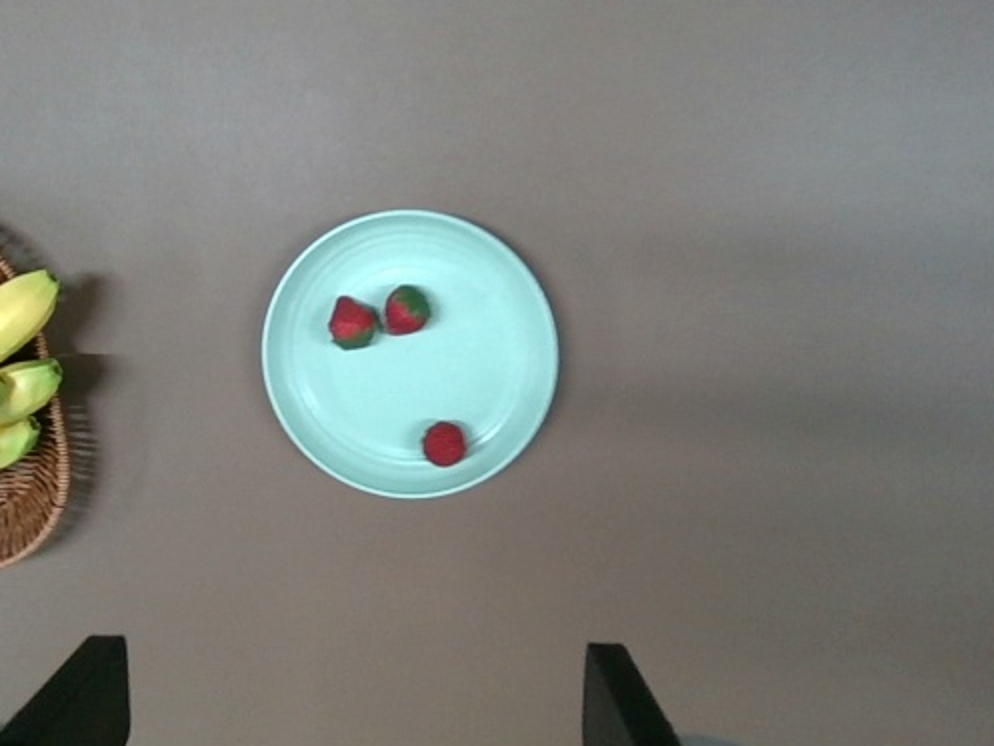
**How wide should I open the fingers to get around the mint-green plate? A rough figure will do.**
199 millimetres

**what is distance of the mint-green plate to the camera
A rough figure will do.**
557 millimetres

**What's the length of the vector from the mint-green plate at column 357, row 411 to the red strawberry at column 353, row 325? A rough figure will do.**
71 millimetres

